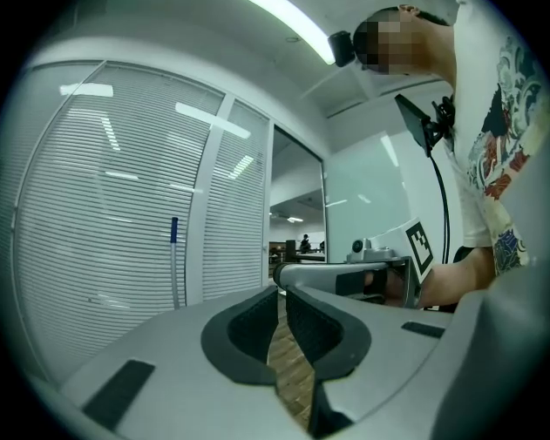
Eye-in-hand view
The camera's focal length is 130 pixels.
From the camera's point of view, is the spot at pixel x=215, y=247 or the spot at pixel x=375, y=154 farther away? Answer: spot at pixel x=375, y=154
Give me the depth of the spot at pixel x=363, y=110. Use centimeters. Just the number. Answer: 167.8
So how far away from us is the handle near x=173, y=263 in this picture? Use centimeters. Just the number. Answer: 59.3
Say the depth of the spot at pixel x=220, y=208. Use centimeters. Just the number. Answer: 79.7
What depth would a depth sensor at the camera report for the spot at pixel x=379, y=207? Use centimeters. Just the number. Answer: 119.1
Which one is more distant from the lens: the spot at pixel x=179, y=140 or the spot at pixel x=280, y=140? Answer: spot at pixel x=280, y=140
